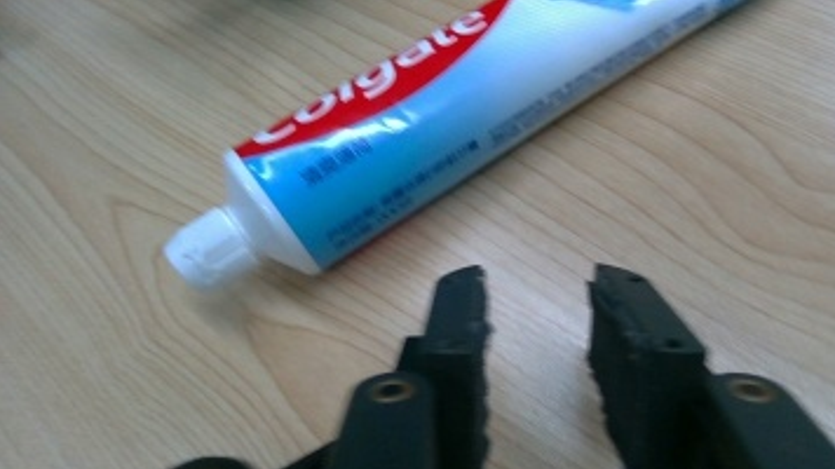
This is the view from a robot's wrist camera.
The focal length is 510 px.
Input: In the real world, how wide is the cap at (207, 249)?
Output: 1.8 centimeters
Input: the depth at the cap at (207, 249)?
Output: 12.4 centimeters
